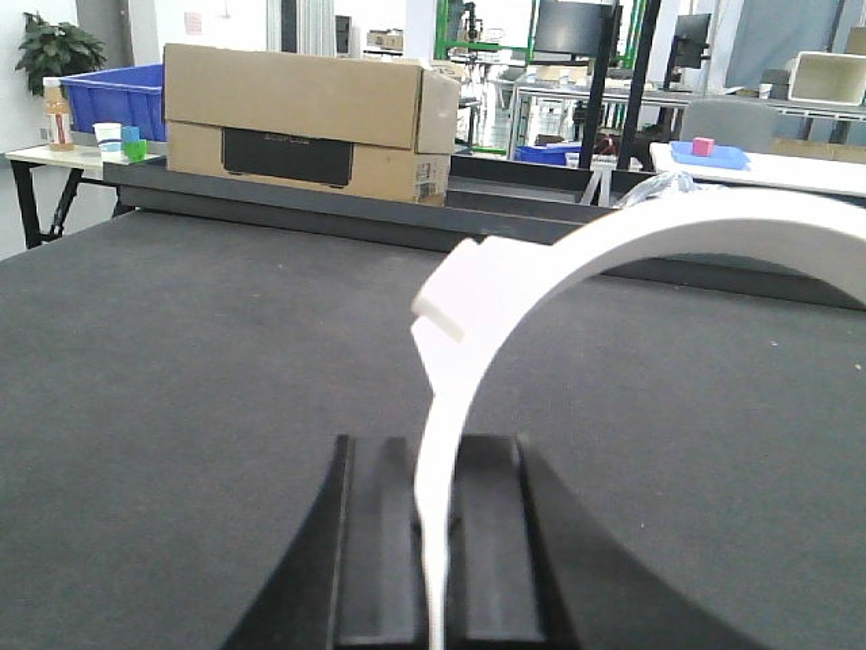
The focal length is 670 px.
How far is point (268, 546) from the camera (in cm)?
49.6
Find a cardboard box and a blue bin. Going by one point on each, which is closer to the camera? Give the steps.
Cardboard box: pixel (278, 118), depth: about 112.6 cm
Blue bin: pixel (125, 95), depth: about 179.8 cm
Depths: 112.6 < 179.8
Closer to the camera: cardboard box
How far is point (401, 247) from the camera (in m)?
1.117
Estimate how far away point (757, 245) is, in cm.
13.8
